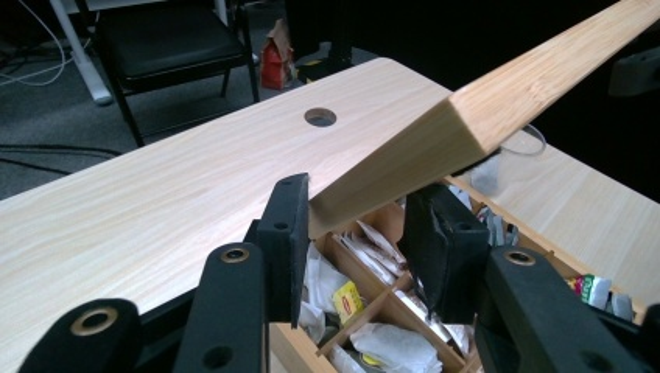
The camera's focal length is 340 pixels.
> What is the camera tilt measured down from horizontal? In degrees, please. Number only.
47
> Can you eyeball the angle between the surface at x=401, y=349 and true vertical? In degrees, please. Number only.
53
